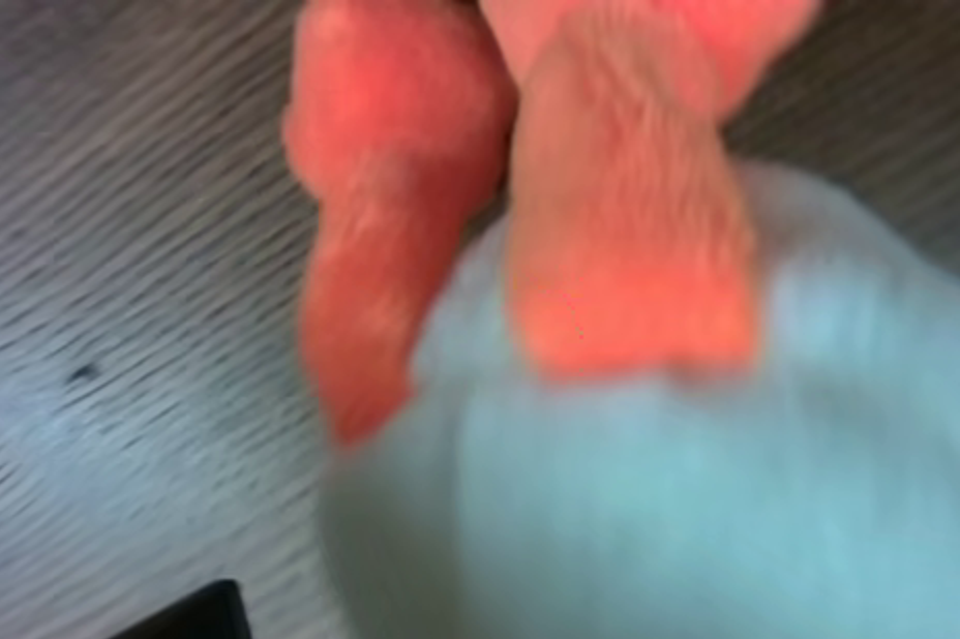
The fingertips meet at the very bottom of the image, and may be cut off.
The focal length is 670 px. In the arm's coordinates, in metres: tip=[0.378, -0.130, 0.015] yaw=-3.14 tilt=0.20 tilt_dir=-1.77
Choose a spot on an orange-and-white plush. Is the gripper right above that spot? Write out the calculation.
Orange-and-white plush: at (663, 555)
Spot straight below the gripper: (571, 533)
Gap right in the picture ≈ 0.007 m
Gap up in the picture ≈ 0.024 m (as if seen from straight overhead; perspective puts the point's pixel below the landing spot)
Picture right, in the arm's axes = (cos(yaw), sin(yaw)) = (cos(-3.14), sin(-3.14)) = (-1.000, -0.002)
Picture up, in the arm's axes = (-sin(yaw), cos(yaw)) = (0.002, -1.000)
Move = gap right × picture right + gap up × picture up = 0.007 × (-1.000, -0.002) + 0.024 × (0.002, -1.000) = (-0.007, -0.024) m
New position = tip + move = (0.378, -0.130) + (-0.007, -0.024) = (0.371, -0.154) m
Length of the move = √((-0.007)² + (-0.024)²) = 0.025 m
Lined up (within 0.02 m)? 0.025 ≥ 0.02, so no
